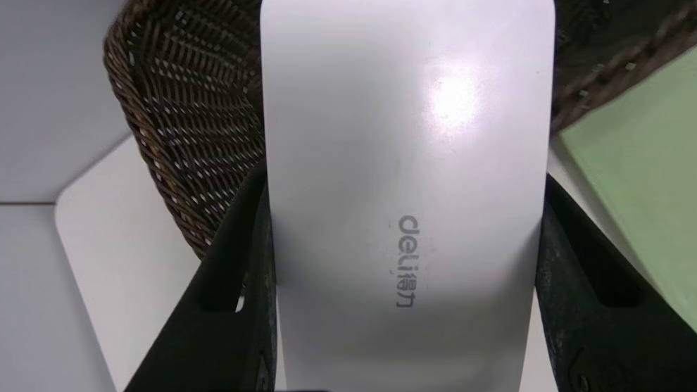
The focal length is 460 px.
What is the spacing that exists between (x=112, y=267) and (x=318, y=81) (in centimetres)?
39.9

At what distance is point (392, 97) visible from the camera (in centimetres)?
10.0

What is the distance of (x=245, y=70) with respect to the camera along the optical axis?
35.0 cm

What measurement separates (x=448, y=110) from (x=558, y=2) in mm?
229

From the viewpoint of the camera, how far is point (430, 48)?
97 millimetres

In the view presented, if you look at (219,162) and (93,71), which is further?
(93,71)

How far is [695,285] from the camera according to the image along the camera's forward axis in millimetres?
248

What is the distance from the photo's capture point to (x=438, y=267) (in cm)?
11.1

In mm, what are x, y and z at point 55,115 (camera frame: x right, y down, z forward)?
(-226, -62, 355)

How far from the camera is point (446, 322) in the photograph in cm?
11.5

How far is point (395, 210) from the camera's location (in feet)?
0.35

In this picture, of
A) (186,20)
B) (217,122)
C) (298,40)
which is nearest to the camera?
(298,40)

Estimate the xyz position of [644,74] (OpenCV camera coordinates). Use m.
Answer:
(0.121, -0.049, 0.179)

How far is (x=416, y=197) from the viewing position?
0.348ft

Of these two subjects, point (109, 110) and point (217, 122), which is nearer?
point (217, 122)

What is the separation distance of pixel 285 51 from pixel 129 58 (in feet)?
0.72

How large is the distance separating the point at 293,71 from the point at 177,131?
0.21 metres

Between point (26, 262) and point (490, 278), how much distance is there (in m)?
0.45

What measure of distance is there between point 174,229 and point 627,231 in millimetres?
346

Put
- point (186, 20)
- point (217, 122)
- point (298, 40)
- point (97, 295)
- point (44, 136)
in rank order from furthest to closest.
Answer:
point (97, 295) > point (44, 136) > point (217, 122) > point (186, 20) > point (298, 40)

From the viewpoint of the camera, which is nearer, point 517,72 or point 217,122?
point 517,72

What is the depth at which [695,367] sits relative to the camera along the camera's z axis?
7.2 centimetres

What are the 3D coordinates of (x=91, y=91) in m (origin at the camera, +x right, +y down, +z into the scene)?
(-0.194, -0.079, 0.347)
